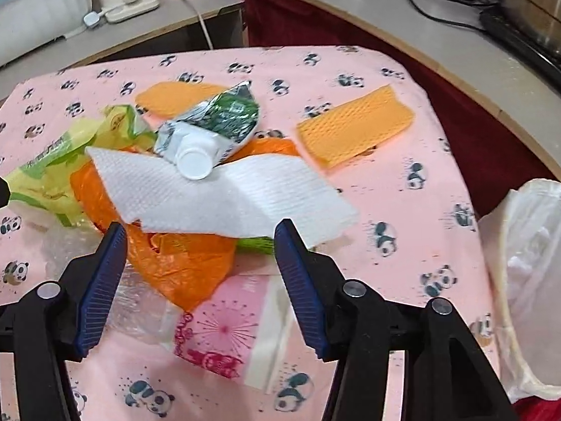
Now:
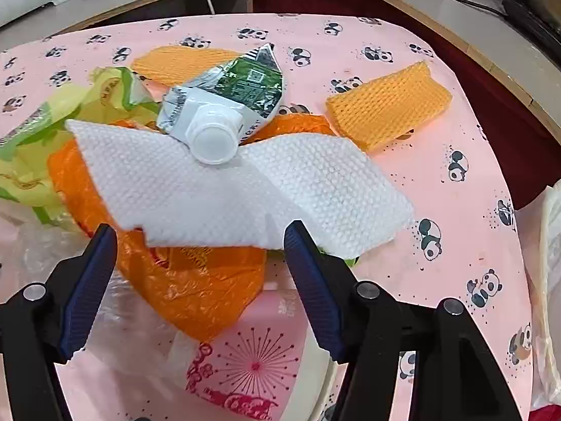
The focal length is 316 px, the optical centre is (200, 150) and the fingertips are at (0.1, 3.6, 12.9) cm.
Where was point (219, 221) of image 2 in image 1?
[196, 218]
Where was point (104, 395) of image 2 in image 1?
[109, 361]
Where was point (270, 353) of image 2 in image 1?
[236, 319]
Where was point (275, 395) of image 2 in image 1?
[240, 354]
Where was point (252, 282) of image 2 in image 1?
[223, 265]
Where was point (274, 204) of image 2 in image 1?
[242, 208]
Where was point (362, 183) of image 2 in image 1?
[312, 192]
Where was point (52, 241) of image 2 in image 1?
[73, 239]
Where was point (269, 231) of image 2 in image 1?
[237, 227]
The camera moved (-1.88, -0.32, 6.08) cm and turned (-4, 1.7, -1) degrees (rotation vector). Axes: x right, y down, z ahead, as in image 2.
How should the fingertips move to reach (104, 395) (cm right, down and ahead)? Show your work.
Same point in image 1: (109, 361)
Lens distortion: too large to triangulate
Depth ≈ 14.9 cm
Right of the camera ≈ -6.1 cm
Down from the camera ≈ 15.6 cm
Offset = (right, down, depth) − fingertips = (-6.1, 15.6, 14.9) − (0.1, 3.6, 12.9) = (-6.2, 12.0, 2.0) cm
Is that point where the fingertips would close? no
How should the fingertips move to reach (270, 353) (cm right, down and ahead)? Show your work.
Same point in image 1: (236, 319)
Lens distortion: too large to triangulate
Depth ≈ 12.9 cm
Right of the camera ≈ 3.4 cm
Down from the camera ≈ 9.9 cm
Offset = (right, down, depth) − fingertips = (3.4, 9.9, 12.9) − (0.1, 3.6, 12.9) = (3.3, 6.3, 0.0) cm
Is that point where the fingertips would close? no
